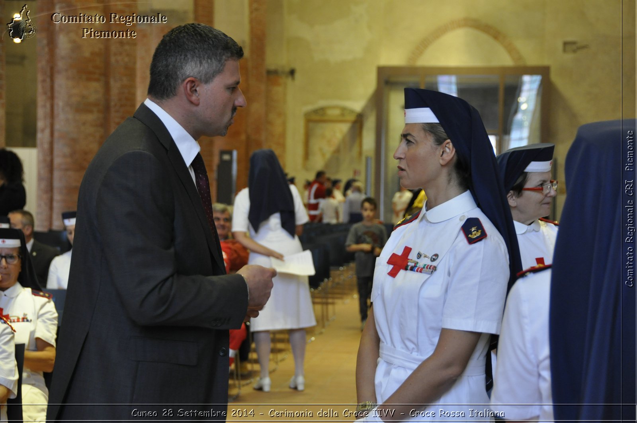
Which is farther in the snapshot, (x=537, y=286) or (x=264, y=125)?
(x=264, y=125)

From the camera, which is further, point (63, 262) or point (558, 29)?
point (558, 29)

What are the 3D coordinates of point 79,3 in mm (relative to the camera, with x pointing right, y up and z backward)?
(-3389, 2952, -9594)

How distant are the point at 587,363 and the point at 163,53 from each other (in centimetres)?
147

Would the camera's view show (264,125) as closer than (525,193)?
No

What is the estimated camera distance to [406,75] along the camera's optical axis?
21828 millimetres

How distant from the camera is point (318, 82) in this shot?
25.3m

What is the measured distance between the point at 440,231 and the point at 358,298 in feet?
36.6

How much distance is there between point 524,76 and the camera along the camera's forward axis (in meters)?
21.1

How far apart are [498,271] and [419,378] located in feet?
1.39

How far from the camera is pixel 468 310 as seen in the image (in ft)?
6.84

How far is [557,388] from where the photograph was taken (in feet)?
4.88

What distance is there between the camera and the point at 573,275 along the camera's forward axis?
1455mm

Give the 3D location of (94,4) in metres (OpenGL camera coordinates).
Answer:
(-3.16, 2.92, -9.55)

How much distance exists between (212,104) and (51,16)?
362 inches

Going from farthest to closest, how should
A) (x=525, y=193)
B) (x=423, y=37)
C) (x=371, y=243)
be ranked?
(x=423, y=37) → (x=371, y=243) → (x=525, y=193)

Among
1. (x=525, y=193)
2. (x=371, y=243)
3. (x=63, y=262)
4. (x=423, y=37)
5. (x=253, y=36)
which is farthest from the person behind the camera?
(x=423, y=37)

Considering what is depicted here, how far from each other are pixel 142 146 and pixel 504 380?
117cm

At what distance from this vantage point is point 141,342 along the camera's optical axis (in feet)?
6.32

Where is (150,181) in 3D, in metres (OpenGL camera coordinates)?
(-0.47, 0.08, -1.90)

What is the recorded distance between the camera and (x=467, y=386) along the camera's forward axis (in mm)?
2186

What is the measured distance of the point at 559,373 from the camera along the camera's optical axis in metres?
1.48

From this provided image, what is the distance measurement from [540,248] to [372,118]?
72.1 ft
